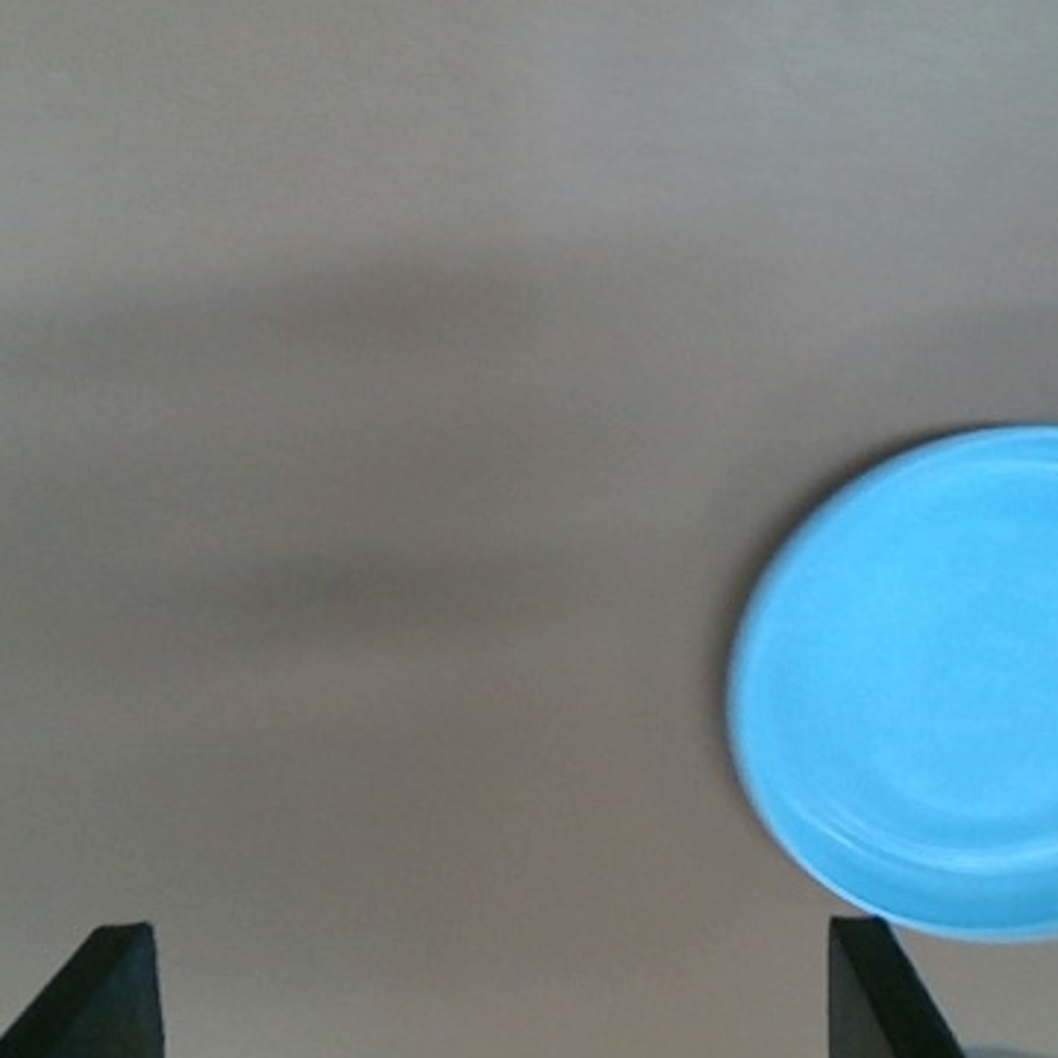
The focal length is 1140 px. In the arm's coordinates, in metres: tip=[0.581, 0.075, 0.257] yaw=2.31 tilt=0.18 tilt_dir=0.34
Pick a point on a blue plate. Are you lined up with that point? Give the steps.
Blue plate: pixel (1027, 680)
Spot straight below the gripper: (580, 495)
Offset right in the image ≈ 0.165 m
Offset up in the image ≈ -0.069 m
Image right, in the arm's axes = (cos(yaw), sin(yaw)) = (cos(2.31), sin(2.31)) = (-0.674, 0.739)
Image up, in the arm's axes = (-sin(yaw), cos(yaw)) = (-0.739, -0.674)
Move = offset right · image right + offset up · image up = 0.165 · (-0.674, 0.739) + (-0.069) · (-0.739, -0.674) = (-0.060, 0.168) m
Target = tip + move = (0.581, 0.075) + (-0.060, 0.168) = (0.521, 0.243) m
Distance to move = √((-0.060)² + 0.168²) = 0.178 m
Lined up (within 0.02 m)? 0.178 ≥ 0.02, so no
